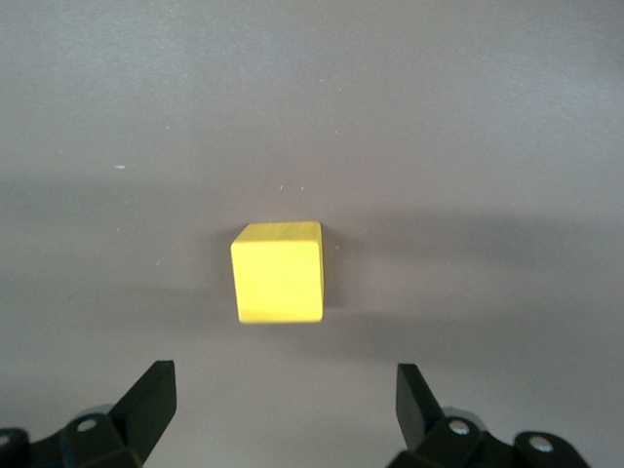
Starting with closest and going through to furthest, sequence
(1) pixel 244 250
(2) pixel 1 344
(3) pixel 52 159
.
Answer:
1. (1) pixel 244 250
2. (3) pixel 52 159
3. (2) pixel 1 344

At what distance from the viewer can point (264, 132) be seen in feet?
0.784

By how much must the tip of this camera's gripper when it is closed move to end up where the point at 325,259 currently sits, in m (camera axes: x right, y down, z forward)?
(0.018, -0.043, 0.096)

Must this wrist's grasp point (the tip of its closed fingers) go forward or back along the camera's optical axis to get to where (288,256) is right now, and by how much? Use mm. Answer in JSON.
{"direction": "forward", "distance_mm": 47}

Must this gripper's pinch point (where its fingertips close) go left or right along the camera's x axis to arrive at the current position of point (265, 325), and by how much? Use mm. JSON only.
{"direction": "left", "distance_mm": 25}

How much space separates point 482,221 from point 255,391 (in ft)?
0.678

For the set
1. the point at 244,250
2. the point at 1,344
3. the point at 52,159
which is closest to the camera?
the point at 244,250

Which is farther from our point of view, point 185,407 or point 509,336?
point 185,407

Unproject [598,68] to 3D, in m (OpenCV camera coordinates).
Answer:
(0.168, -0.099, 0.221)

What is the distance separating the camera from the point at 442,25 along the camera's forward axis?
0.717ft

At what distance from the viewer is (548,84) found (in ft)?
0.736

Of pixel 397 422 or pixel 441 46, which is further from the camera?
pixel 397 422

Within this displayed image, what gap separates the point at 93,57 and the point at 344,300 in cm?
22.6

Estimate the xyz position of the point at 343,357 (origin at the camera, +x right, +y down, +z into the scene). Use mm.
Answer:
(22, 90, 279)

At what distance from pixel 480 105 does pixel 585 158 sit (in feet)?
0.248

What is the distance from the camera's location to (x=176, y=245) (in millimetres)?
262

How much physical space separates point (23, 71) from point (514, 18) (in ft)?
0.983

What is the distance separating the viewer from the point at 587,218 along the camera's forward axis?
0.244 m

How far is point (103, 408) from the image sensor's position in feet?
0.957

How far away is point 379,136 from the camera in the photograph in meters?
0.237

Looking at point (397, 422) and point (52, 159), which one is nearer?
point (52, 159)

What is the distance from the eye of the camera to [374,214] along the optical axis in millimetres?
250

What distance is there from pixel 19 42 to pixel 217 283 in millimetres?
194

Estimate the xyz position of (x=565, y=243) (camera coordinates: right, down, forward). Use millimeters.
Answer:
(167, 5, 249)

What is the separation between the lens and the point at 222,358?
0.930 feet

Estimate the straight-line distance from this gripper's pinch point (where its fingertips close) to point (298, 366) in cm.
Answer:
12.5

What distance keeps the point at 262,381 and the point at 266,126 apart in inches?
7.38
